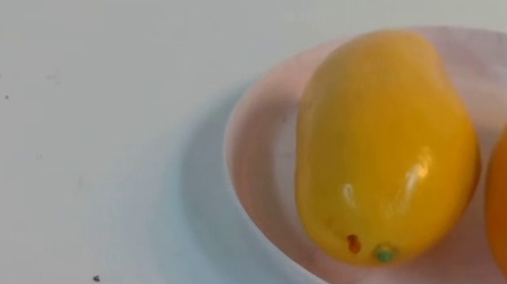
Could you estimate how far the fruit seen at (388,143) is from the camera? Answer in a sentence. Answer: Looking through the camera, the fruit seen at (388,143) is about 24.5 centimeters away.
I'm curious how wide the fruit seen at (388,143) is. Answer in a sentence. Answer: A grasp on the fruit seen at (388,143) requires a jaw opening of about 6.1 centimeters.
